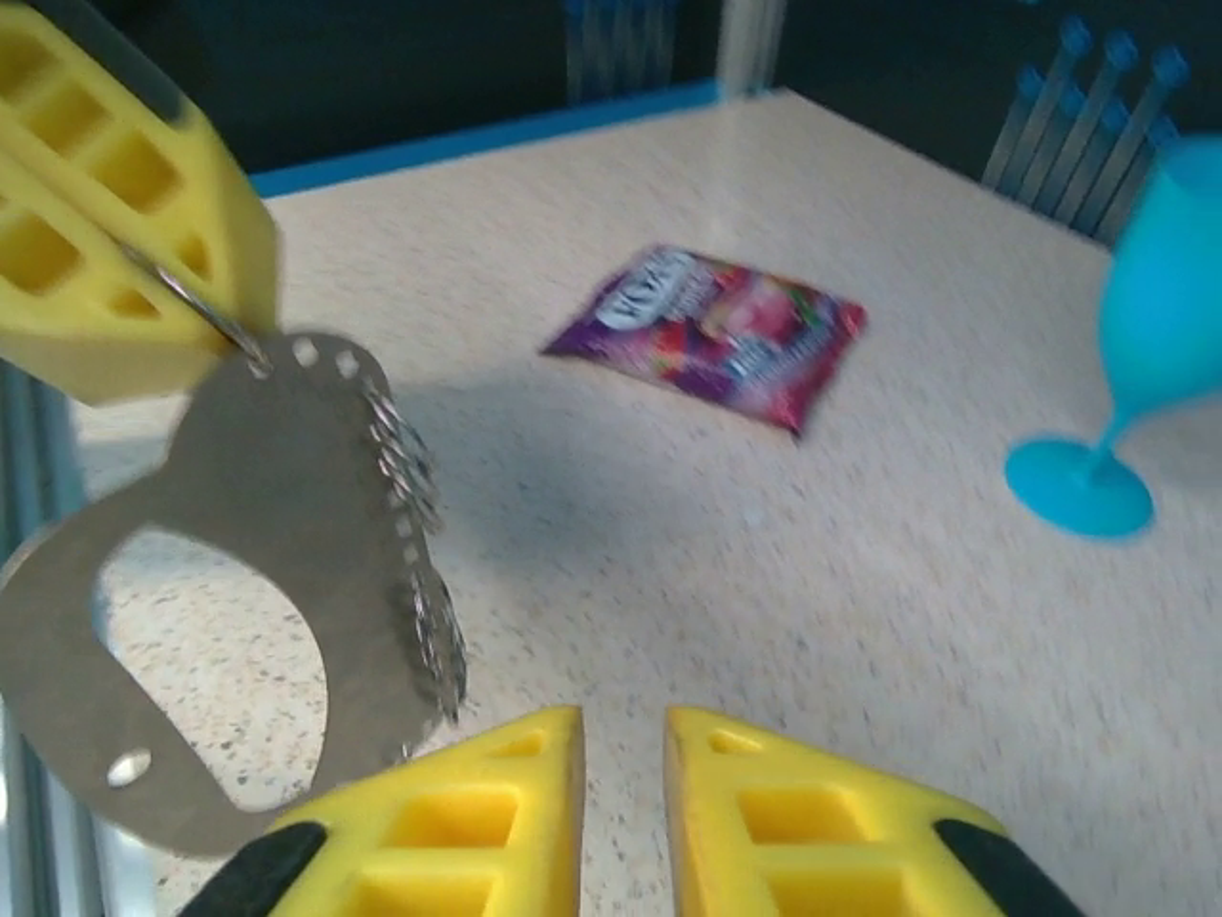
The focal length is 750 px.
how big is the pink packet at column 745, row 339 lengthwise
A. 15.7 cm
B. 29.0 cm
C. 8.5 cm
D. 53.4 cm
A.
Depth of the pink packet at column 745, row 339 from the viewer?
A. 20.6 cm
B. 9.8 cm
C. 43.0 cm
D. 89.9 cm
C.
